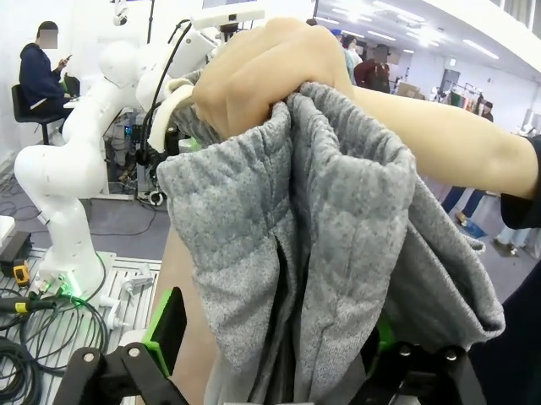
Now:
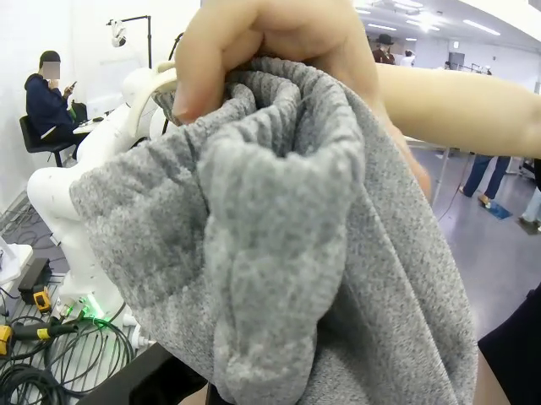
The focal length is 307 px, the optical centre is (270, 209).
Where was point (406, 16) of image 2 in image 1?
[406, 28]
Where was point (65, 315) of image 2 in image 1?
[44, 290]
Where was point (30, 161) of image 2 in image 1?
[17, 130]
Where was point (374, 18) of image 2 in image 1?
[374, 25]
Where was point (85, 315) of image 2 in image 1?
[63, 292]
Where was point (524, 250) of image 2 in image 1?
[495, 270]
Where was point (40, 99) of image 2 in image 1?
[34, 69]
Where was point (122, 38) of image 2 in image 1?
[124, 17]
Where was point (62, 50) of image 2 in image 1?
[61, 22]
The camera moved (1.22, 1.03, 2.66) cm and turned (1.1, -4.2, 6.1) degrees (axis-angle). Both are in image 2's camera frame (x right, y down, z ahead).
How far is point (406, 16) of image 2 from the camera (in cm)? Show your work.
In image 1: (406, 28)
Lens distortion: too large to triangulate
Depth: about 441.9 cm
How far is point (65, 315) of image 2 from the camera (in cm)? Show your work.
In image 1: (44, 290)
Lens distortion: too large to triangulate
Depth: about 61.7 cm
